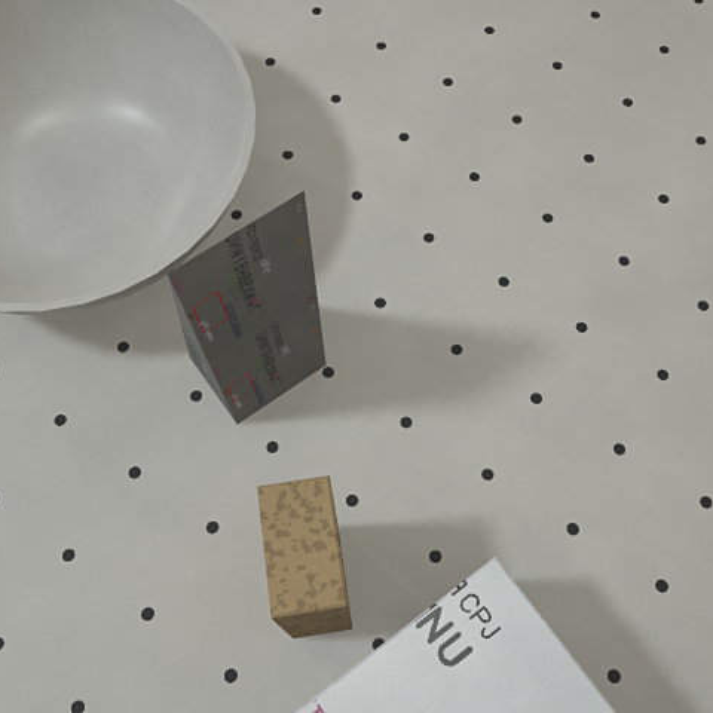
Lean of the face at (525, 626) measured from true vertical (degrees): 90°
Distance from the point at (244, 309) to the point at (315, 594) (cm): 8.4 centimetres
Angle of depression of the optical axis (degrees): 68°
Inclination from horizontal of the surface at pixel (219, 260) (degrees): 90°
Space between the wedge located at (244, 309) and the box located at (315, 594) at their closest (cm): 4.5 centimetres
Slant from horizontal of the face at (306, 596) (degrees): 0°
